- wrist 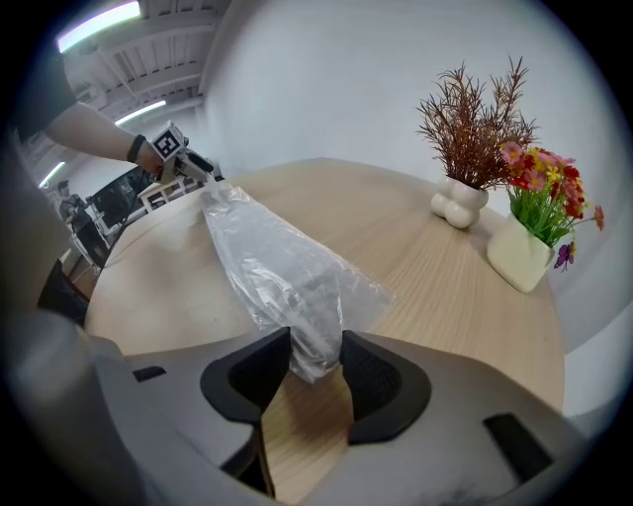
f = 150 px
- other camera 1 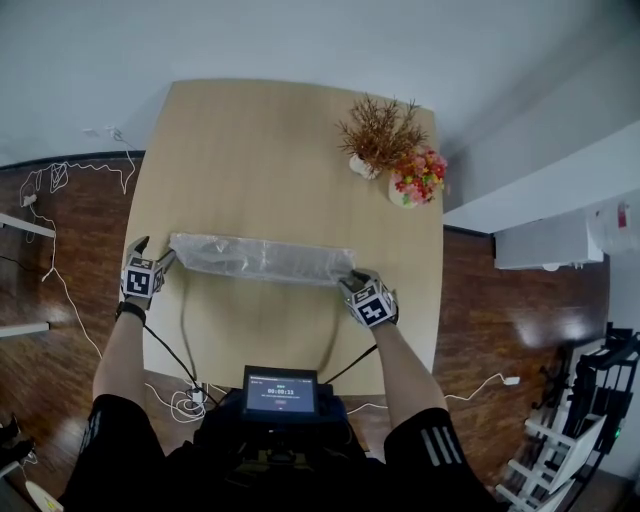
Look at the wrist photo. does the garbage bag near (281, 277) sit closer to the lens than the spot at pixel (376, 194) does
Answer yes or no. yes
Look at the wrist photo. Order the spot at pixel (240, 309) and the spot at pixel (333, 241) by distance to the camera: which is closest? the spot at pixel (240, 309)
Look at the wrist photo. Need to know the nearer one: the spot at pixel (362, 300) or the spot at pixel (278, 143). the spot at pixel (362, 300)
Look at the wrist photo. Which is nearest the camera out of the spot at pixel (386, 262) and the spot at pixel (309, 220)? the spot at pixel (386, 262)
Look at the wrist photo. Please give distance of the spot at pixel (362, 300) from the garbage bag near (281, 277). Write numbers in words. eighty-one millimetres
